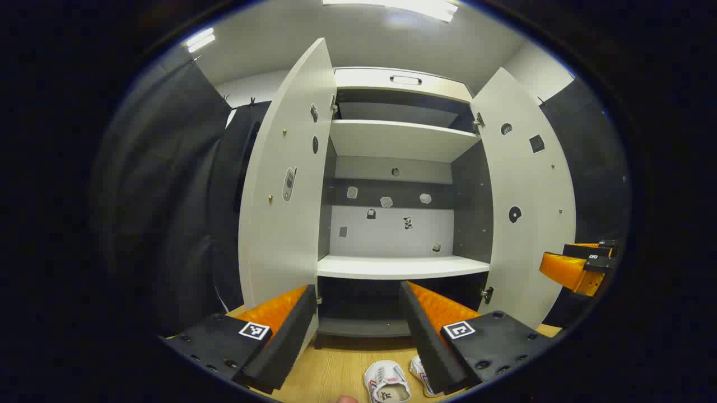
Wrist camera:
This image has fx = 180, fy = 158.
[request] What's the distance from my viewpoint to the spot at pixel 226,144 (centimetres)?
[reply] 83.0 centimetres.
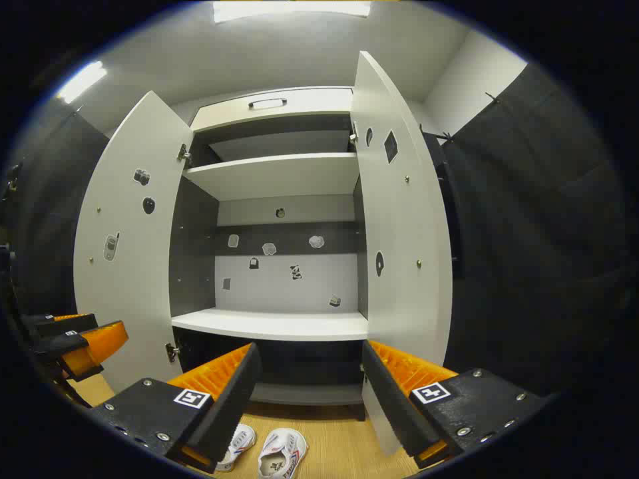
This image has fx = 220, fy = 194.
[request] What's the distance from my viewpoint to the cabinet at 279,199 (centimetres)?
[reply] 75.6 centimetres.
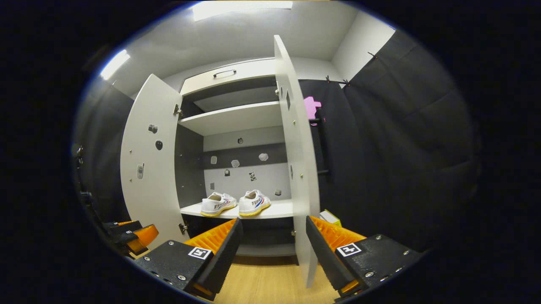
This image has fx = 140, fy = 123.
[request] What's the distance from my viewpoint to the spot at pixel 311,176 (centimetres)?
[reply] 17.4 centimetres.
